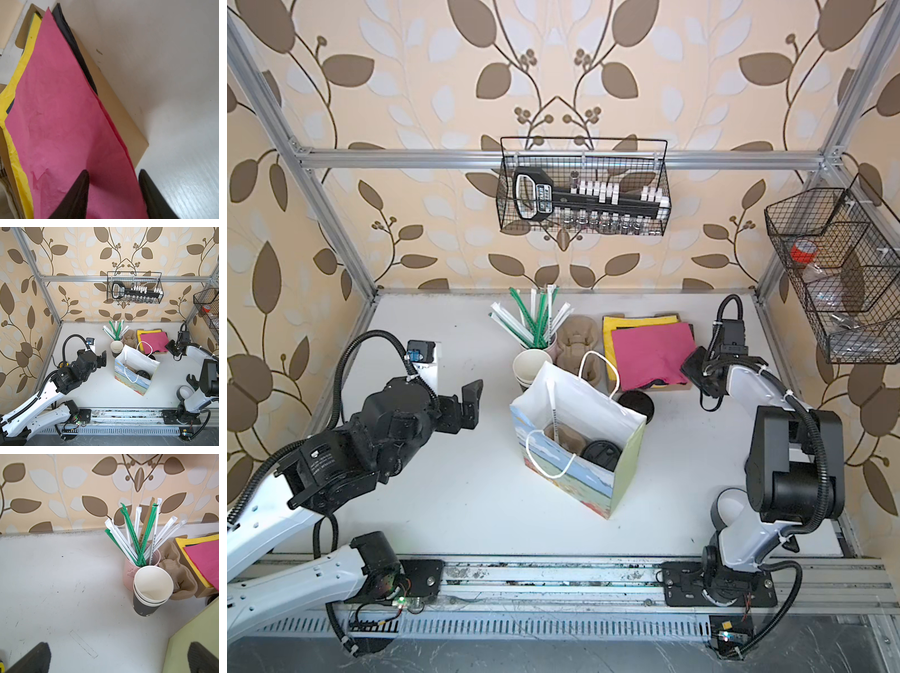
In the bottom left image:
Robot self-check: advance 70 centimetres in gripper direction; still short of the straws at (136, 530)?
no
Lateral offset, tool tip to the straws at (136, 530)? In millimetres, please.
right: 48
